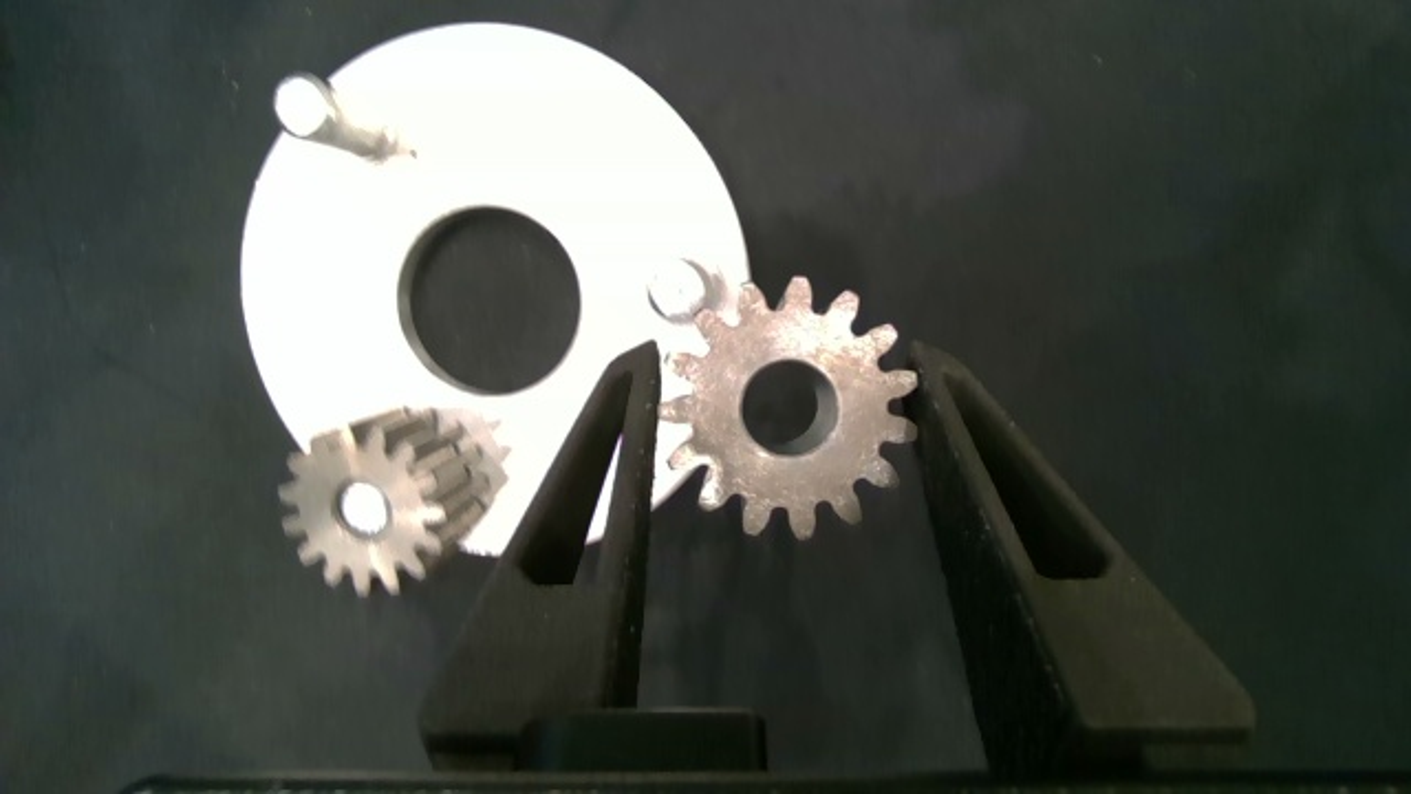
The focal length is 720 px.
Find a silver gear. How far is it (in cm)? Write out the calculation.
Position in the image: (810, 477)
Opposite edges: (784, 507), (794, 278)
Apparent size = √((794 - 784)² + (507 - 278)²) = 229 px
Physical size ≈ 3.5 cm
Depth = focal length · physical size / apparent size = 720 · 3.5 / 229 = 11.0 cm
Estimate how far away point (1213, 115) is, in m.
0.174
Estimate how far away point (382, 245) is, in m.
0.188
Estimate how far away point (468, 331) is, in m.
0.197
